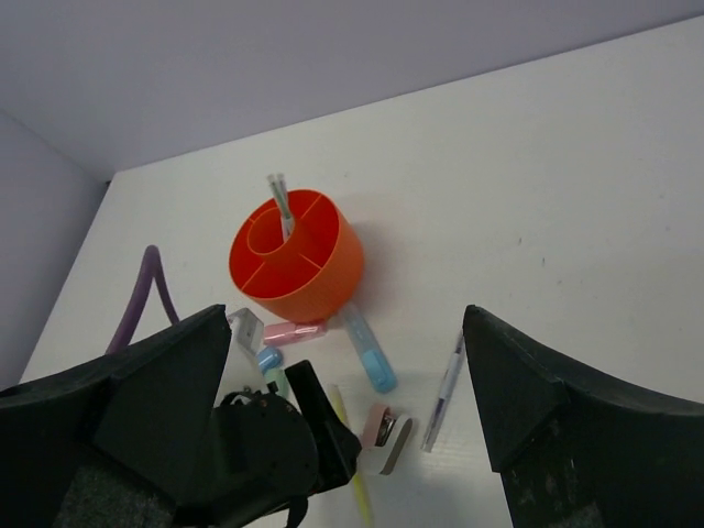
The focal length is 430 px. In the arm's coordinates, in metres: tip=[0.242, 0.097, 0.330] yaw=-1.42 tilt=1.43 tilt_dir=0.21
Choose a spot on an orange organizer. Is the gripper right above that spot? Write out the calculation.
Orange organizer: pixel (297, 259)
Spot straight below the gripper: (496, 444)
Error right in the image ≈ -0.171 m
Error up in the image ≈ 0.190 m
Image right, in the arm's axes = (cos(yaw), sin(yaw)) = (cos(-1.42), sin(-1.42)) = (0.150, -0.989)
Image up, in the arm's axes = (-sin(yaw), cos(yaw)) = (0.989, 0.150)
Move = error right × image right + error up × image up = -0.171 × (0.150, -0.989) + 0.190 × (0.989, 0.150) = (0.162, 0.198) m
Target = tip + move = (0.242, 0.097) + (0.162, 0.198) = (0.404, 0.295) m
Distance to move = √(0.162² + 0.198²) = 0.256 m
Lined up (within 0.02 m)? 0.256 ≥ 0.02, so no
